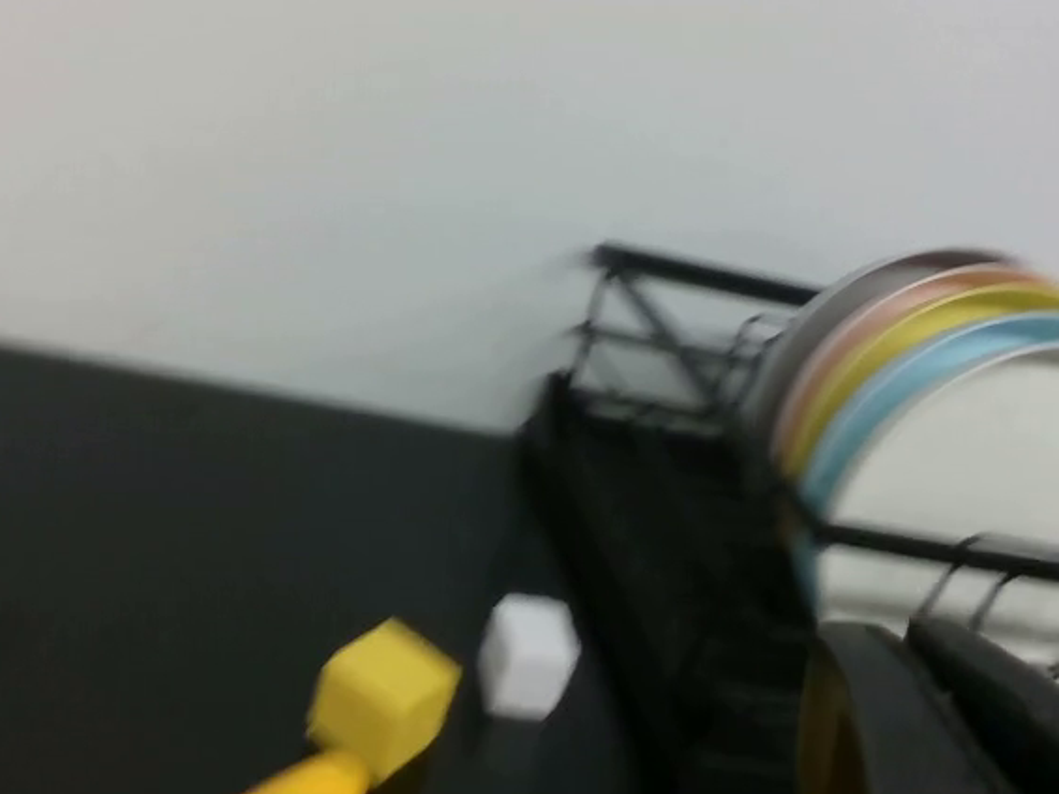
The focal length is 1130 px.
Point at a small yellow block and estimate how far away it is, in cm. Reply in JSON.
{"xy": [387, 688], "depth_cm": 41.6}
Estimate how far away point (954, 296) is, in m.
0.538
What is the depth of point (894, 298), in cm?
55.5
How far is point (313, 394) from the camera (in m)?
0.693
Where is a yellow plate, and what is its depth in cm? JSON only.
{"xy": [994, 300], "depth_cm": 53.7}
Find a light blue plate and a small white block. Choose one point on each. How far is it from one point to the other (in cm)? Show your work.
Light blue plate: pixel (949, 354), depth ≈ 50.8 cm
Small white block: pixel (531, 646), depth ≈ 47.1 cm
Difference across the image ≈ 22.5 cm
Depth difference = 50.8 − 47.1 = 3.7 cm
Distance = √(difference across the image² + depth difference²) = √(22.5² + 3.7²) = 22.8 cm
